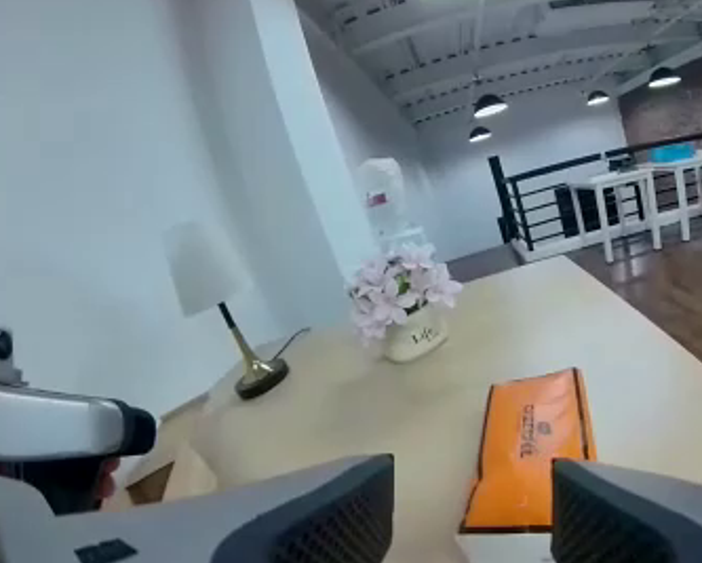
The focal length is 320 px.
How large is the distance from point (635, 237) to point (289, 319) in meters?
3.341

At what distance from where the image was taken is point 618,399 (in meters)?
0.230

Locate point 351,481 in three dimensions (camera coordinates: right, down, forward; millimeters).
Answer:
(-3, 60, 89)

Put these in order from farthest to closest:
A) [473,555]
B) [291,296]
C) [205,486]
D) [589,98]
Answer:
[589,98] → [291,296] → [205,486] → [473,555]

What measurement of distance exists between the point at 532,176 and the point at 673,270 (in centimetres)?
177.5

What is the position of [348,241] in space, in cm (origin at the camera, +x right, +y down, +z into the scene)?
(-1.2, -17.4, 143.2)

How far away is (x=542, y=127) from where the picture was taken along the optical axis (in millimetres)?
4373

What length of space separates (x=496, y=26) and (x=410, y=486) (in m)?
4.656

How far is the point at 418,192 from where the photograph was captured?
4.707 m

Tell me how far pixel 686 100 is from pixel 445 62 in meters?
3.820

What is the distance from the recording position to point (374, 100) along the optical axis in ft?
13.412

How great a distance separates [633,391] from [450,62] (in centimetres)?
516.2

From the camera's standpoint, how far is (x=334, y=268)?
1.270 m

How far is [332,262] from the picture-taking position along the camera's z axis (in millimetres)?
1266

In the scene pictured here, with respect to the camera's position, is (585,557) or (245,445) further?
(245,445)

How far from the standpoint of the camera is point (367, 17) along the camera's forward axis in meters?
2.773

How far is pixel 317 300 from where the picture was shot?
1.320m

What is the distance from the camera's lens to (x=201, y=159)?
44.20 inches

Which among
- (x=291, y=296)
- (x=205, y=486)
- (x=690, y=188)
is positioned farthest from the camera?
(x=690, y=188)

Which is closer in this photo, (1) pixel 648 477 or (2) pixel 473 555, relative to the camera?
(1) pixel 648 477

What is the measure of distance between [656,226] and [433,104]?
412.1 centimetres

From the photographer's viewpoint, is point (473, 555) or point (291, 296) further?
point (291, 296)

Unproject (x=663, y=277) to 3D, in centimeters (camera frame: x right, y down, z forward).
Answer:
(214.7, -7.1, 152.5)
